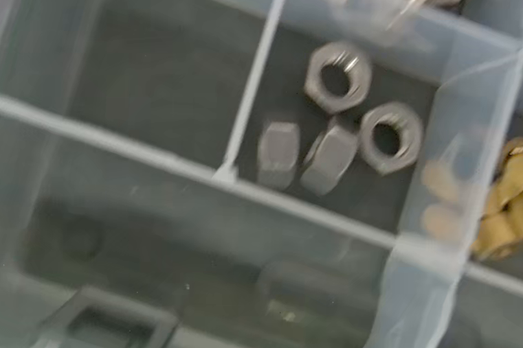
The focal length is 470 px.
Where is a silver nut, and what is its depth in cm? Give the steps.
Pixel: (392, 117)
Opposite edges: (381, 105), (402, 168)
Size in the image = √((402 − 381)² + (168 − 105)²) = 66 px
True size ≈ 2.4 cm
Depth = focal length × true size ÷ size in the image = 470 × 2.4 ÷ 66 = 17.1 cm
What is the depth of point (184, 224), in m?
0.186
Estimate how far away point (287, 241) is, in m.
0.188
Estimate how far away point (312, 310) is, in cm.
18.9
